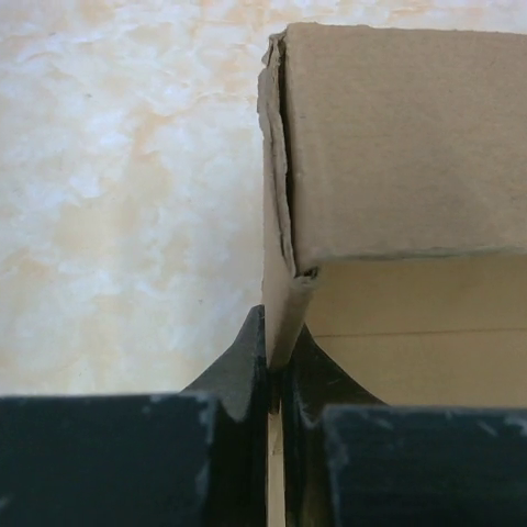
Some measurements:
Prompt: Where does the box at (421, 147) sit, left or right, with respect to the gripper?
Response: right

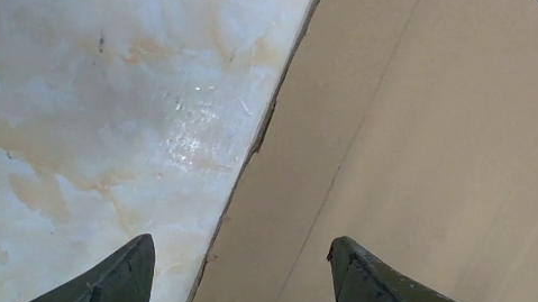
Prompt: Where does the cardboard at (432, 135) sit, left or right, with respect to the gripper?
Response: right

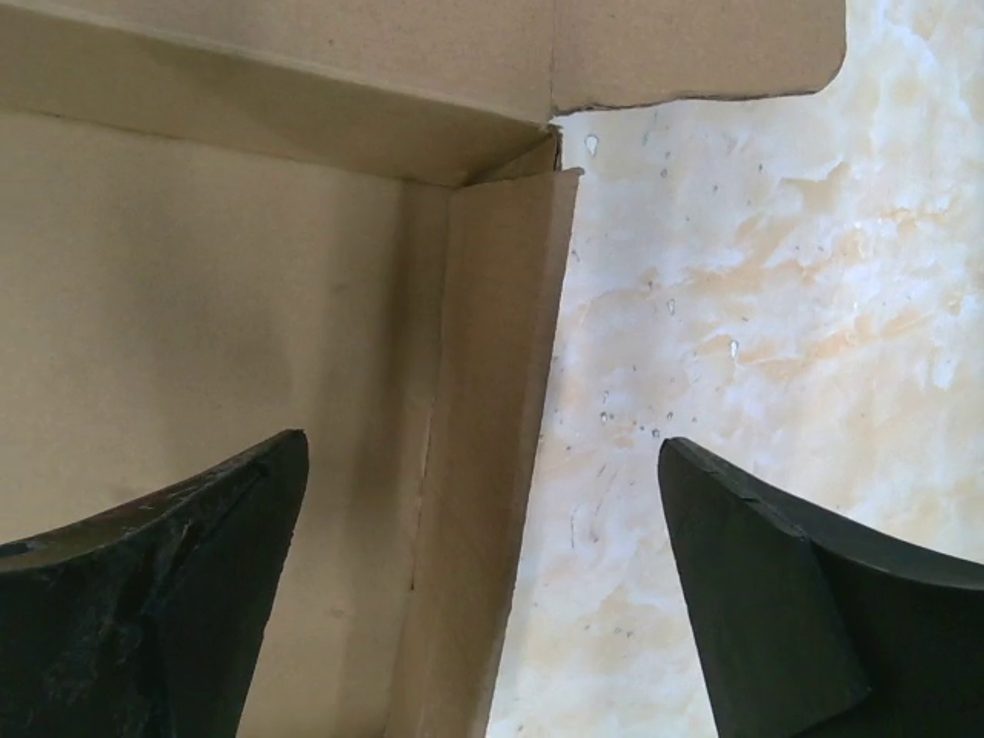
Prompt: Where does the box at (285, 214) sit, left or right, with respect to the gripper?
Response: left

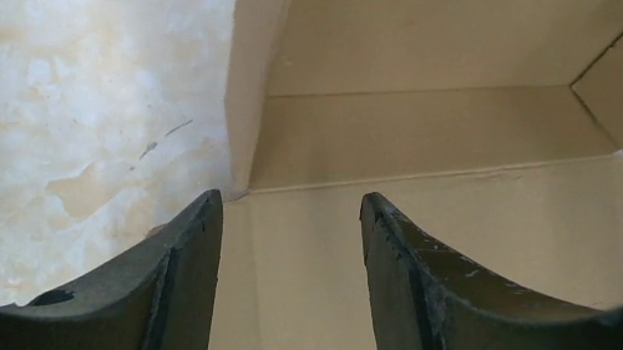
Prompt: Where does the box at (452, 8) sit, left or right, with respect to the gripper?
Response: right

